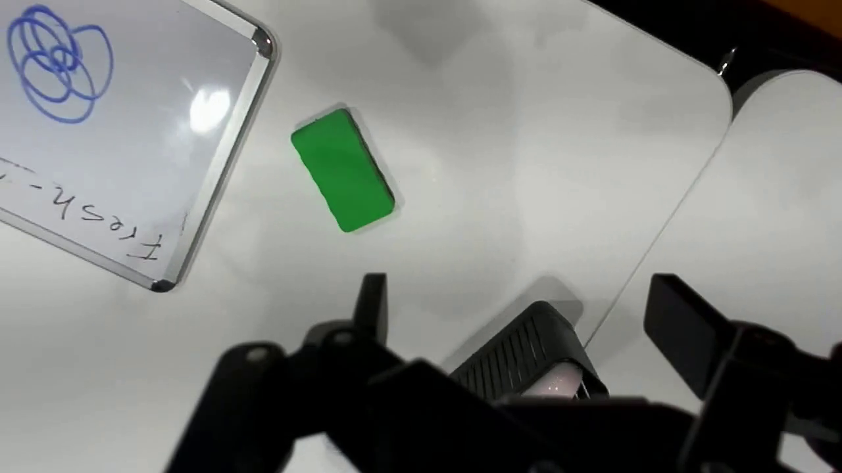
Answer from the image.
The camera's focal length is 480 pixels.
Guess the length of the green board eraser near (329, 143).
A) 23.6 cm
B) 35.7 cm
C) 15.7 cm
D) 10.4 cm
D
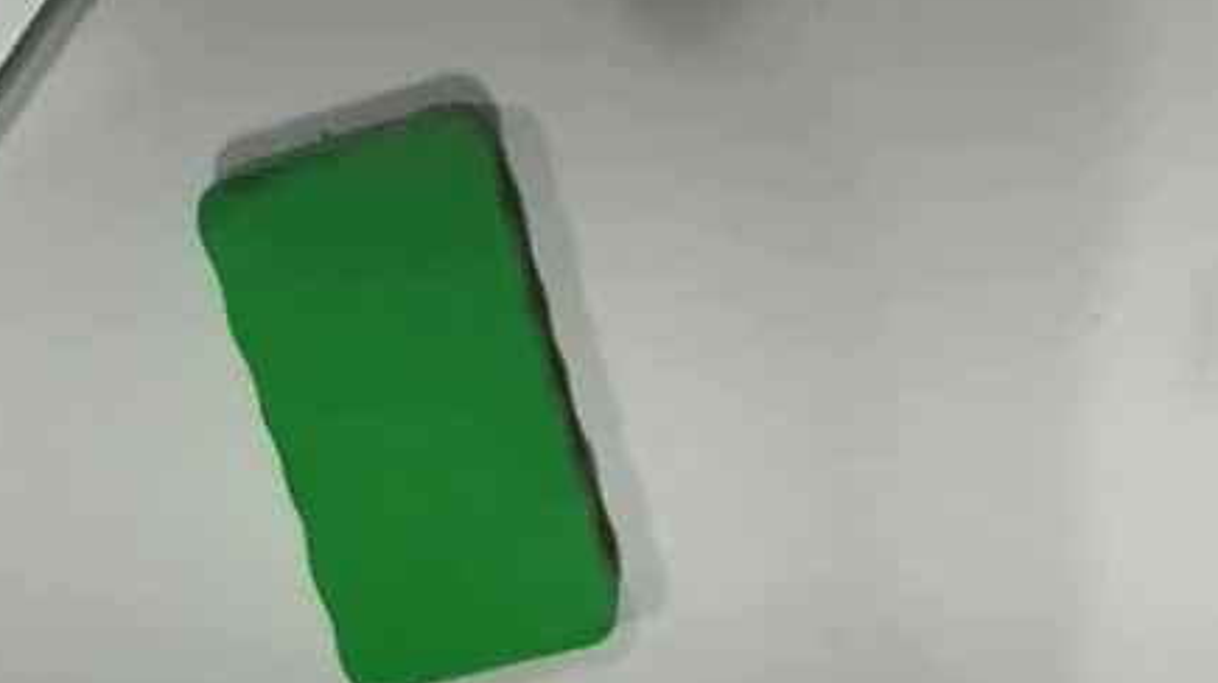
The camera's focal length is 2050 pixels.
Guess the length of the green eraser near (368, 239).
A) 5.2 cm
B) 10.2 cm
B
